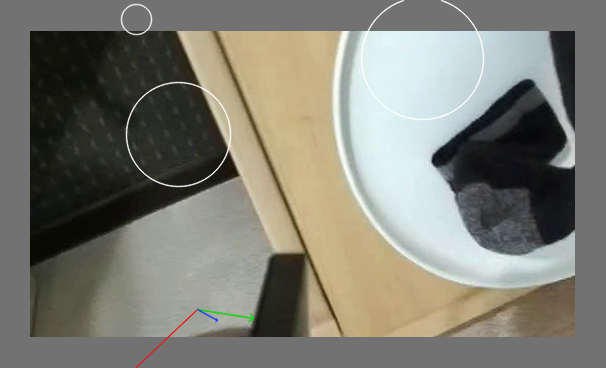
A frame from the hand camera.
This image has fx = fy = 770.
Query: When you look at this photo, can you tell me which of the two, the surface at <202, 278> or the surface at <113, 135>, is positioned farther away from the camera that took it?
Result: surface at <113, 135>
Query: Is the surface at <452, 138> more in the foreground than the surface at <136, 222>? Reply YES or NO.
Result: YES
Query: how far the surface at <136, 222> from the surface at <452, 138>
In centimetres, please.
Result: 75.7
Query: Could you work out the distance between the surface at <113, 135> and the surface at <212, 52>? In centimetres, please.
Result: 76.9
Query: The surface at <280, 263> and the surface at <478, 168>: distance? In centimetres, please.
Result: 28.6
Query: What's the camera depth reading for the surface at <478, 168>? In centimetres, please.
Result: 41.7
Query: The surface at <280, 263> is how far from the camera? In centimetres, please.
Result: 15.1
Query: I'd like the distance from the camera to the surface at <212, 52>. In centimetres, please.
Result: 42.5
